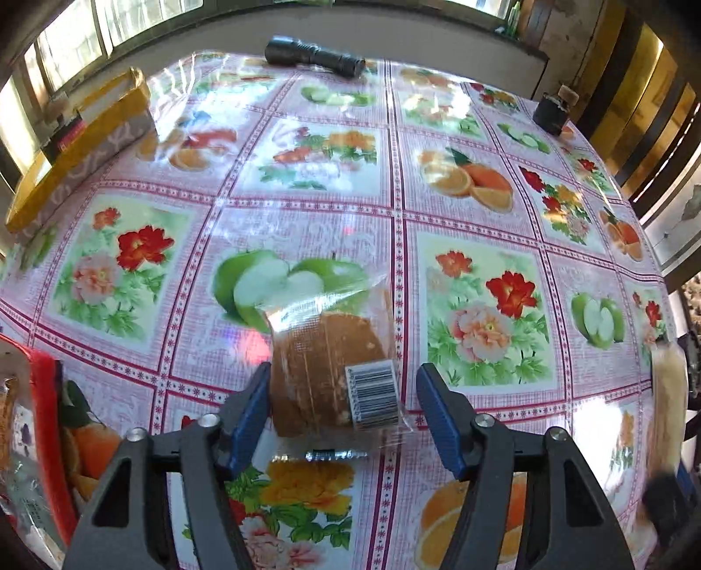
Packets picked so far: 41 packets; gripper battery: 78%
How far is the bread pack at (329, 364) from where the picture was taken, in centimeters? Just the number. 10.1
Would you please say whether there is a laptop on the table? No, there isn't.
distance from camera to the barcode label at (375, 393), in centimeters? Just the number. 9.9
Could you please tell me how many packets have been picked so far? So far, 41 packets have been picked.
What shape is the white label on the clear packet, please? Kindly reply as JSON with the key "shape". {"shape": "rectangle"}
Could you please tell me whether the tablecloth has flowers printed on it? Yes, the tablecloth has flowers printed on it.
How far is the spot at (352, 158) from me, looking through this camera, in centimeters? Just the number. 19.1
